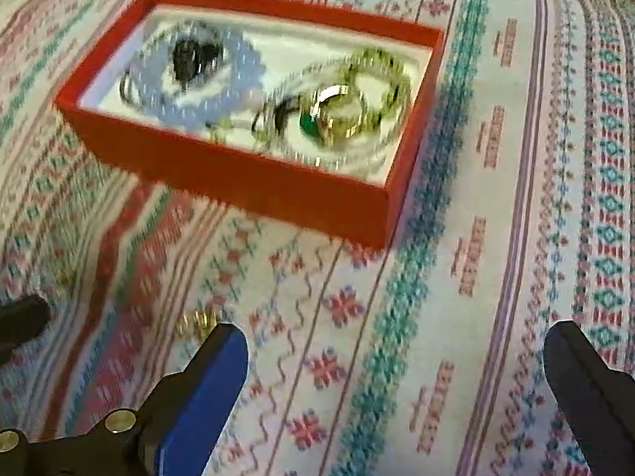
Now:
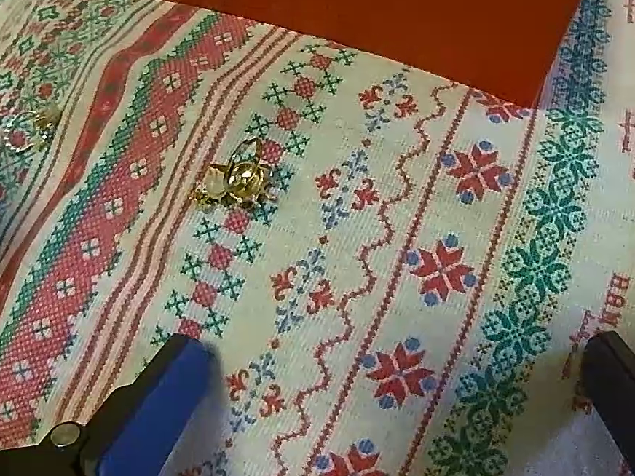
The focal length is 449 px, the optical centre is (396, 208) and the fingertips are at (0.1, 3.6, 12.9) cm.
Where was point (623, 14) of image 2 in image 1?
[474, 144]
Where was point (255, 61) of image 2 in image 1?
[200, 236]
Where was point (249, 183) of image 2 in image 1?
[208, 323]
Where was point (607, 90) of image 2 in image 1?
[448, 223]
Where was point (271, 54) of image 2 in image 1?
[210, 228]
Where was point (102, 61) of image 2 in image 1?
[97, 234]
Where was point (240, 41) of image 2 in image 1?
[189, 215]
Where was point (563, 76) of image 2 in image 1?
[414, 216]
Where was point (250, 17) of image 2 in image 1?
[192, 192]
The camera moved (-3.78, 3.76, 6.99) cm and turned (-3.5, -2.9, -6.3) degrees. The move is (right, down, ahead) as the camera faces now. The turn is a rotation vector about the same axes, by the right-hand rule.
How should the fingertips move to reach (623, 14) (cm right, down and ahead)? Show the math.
In image 1: (474, 144)
Lens distortion: too large to triangulate
Depth ~ 15.3 cm
Right of the camera ~ 9.2 cm
Down from the camera ~ -7.8 cm
Offset = (right, down, depth) - fingertips = (9.2, -7.8, 15.3) - (0.1, 3.6, 12.9) = (9.1, -11.4, 2.4) cm
Between the fingers? no
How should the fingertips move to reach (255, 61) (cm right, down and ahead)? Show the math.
In image 1: (200, 236)
Lens distortion: too large to triangulate
Depth ~ 13.4 cm
Right of the camera ~ -4.5 cm
Down from the camera ~ -4.7 cm
Offset = (right, down, depth) - fingertips = (-4.5, -4.7, 13.4) - (0.1, 3.6, 12.9) = (-4.6, -8.3, 0.5) cm
Between the fingers? no
